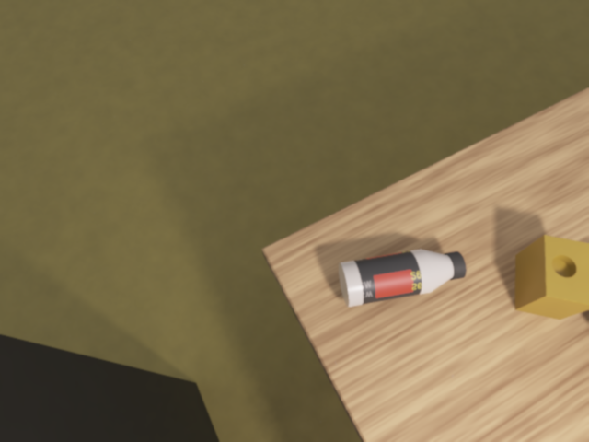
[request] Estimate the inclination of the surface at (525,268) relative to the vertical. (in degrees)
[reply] 0°
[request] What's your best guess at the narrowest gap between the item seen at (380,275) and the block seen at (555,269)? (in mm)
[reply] 65 mm
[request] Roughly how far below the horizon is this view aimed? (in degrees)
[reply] 65°
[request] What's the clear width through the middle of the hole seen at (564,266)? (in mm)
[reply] 24 mm
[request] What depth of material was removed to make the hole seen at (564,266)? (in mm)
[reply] 11 mm
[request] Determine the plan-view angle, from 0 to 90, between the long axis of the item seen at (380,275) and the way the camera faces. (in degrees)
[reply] 82°
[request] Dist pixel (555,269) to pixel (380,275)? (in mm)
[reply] 178 mm
